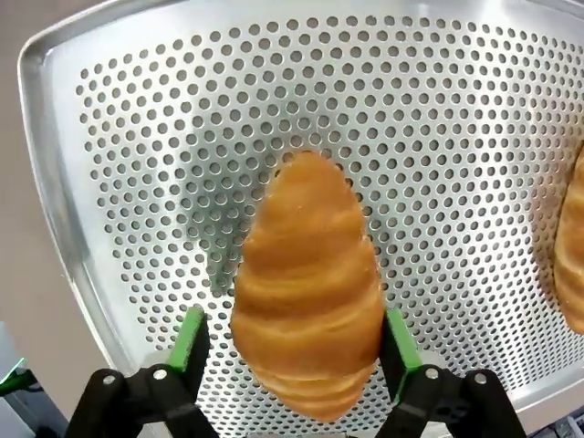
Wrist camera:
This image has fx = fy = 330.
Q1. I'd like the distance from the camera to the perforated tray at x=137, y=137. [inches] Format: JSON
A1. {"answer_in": 5.2}

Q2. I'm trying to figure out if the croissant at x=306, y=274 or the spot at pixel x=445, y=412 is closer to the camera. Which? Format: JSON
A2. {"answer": "spot at pixel x=445, y=412"}

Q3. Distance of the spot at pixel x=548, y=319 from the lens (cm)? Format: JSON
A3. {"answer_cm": 18.1}

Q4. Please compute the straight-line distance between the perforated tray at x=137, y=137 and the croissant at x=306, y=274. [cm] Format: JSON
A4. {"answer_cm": 9.5}

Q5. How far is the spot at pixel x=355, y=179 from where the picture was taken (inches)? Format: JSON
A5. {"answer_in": 5.6}

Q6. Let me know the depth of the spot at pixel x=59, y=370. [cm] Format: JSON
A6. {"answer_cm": 19.2}

